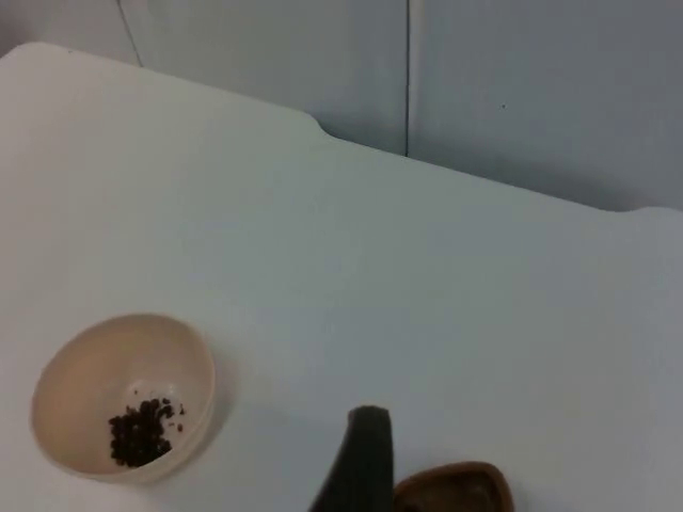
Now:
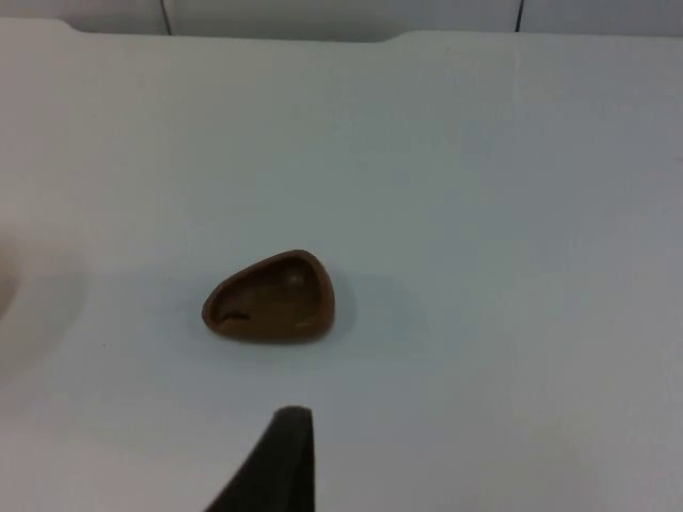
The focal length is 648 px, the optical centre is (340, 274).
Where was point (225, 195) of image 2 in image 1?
[426, 359]
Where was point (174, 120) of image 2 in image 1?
[394, 257]
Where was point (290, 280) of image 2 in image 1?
[473, 488]
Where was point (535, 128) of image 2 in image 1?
out of view
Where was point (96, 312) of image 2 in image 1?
[292, 458]
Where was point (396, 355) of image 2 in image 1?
out of view
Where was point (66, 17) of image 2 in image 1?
[317, 114]
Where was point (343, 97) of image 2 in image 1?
[564, 269]
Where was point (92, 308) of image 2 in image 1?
[289, 454]
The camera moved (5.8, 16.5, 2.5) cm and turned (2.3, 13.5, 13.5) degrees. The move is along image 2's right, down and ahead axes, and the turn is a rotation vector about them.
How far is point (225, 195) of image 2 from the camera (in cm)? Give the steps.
Match in image 1: (426, 359)
Lens distortion: small
Corrected for the turn = (426, 359) rotated by (-2.3, -13.5, -13.5) degrees = (295, 380)
Parallax in y = 380 - 195 = 185 px
Pixels from centre = 380 - 274 = 106 px
Depth = (focal length * move down - pixels from centre * move ahead) / parallax = (648 * 16.5 - 106 * 2.5) / 185 = (10692 - 265) / 185 = 10427 / 185 = 56.4 cm
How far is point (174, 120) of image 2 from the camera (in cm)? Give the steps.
Match in image 1: (394, 257)
Lens distortion: small
Corrected for the turn = (394, 257) rotated by (-2.3, -13.5, -13.5) degrees = (239, 289)
Parallax in y = 289 - 120 = 169 px
Pixels from centre = 289 - 274 = 15 px
Depth = (focal length * move down - pixels from centre * move ahead) / parallax = (648 * 16.5 - 15 * 2.5) / 169 = (10692 - 37.5) / 169 = 10654.5 / 169 = 63.0 cm
